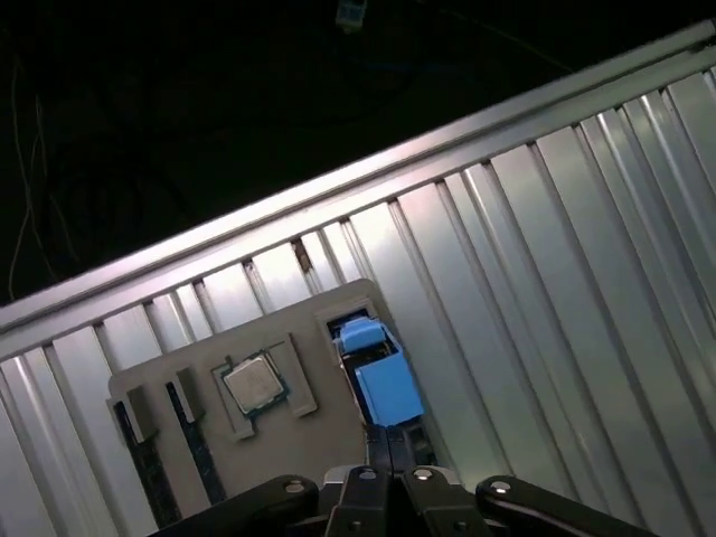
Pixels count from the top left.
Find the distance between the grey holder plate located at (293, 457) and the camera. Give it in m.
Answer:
Looking through the camera, the grey holder plate located at (293, 457) is about 0.32 m away.
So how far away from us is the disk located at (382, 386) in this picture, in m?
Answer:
Along the camera's viewing axis, the disk located at (382, 386) is 0.17 m out.
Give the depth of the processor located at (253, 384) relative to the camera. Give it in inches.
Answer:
Relative to the camera, the processor located at (253, 384) sits at a depth of 12 in.
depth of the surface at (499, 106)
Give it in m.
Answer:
From where the picture was taken, the surface at (499, 106) is about 0.34 m away.
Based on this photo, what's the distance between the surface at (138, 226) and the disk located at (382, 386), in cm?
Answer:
From the surface at (138, 226) to the disk located at (382, 386) it is 112 cm.
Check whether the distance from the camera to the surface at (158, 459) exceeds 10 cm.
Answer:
yes
